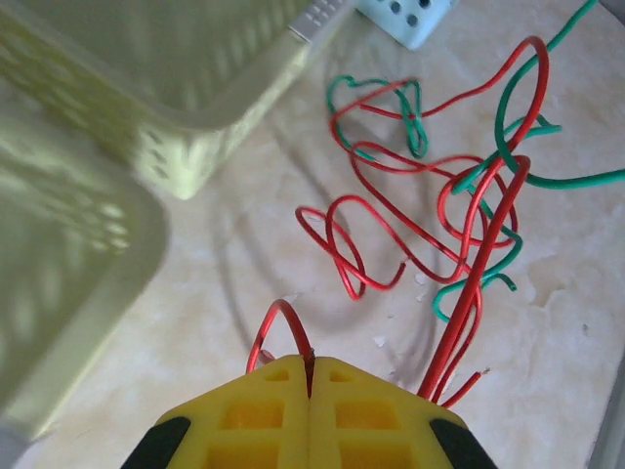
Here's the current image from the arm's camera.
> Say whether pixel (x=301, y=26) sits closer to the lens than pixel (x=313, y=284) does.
yes
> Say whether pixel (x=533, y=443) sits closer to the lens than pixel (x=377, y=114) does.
yes
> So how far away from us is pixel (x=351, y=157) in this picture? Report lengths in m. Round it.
0.24
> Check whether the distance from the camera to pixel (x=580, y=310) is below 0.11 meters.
no
